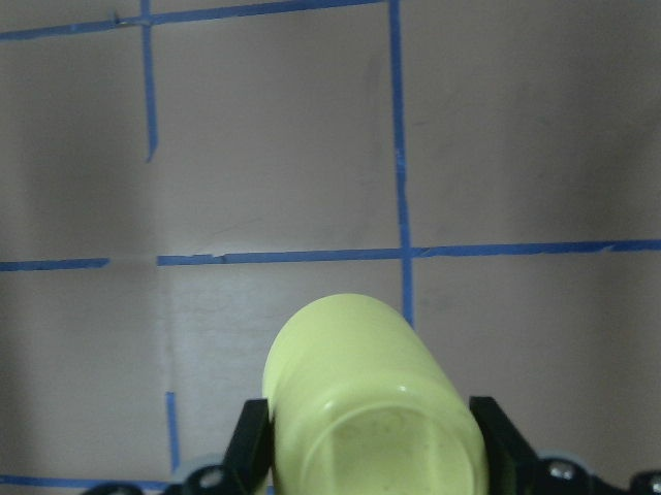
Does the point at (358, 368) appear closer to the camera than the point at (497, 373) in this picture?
Yes.
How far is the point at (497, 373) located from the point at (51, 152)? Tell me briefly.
Straight line: 20.0 in.
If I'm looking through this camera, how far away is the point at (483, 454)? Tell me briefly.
5.1 in from the camera.
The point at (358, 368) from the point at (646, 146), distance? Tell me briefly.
Best guess: 15.9 in.
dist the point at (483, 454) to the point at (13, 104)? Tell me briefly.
Roughly 22.9 in.
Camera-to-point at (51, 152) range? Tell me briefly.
Estimated at 20.1 in.
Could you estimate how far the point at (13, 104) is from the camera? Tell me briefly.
The point at (13, 104) sits about 20.2 in away.
